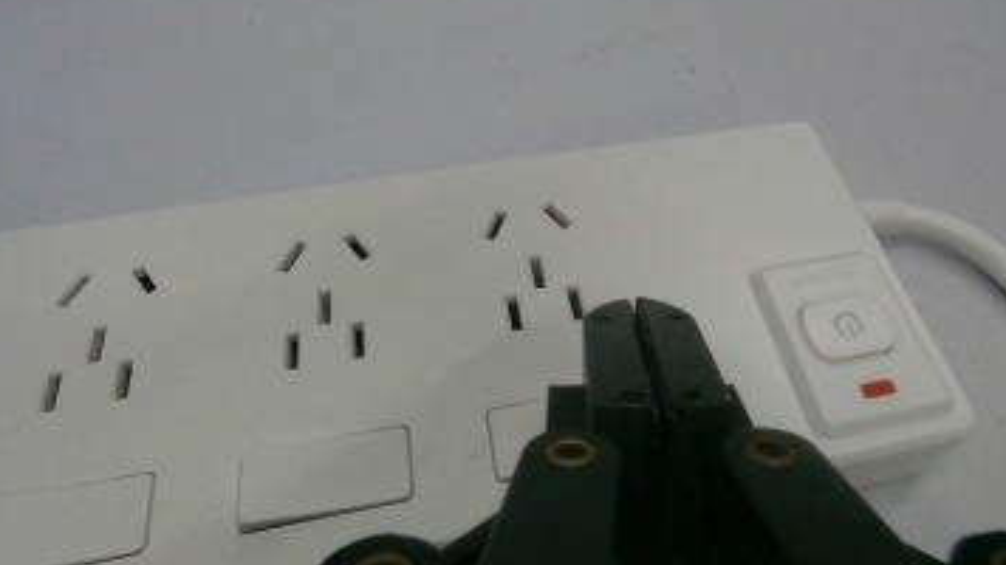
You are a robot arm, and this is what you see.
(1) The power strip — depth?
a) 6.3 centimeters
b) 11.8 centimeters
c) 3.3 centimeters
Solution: b)
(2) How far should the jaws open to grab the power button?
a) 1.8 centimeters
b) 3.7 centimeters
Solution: a)
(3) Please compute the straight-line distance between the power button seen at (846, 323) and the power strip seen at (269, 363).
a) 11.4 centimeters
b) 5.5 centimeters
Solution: a)
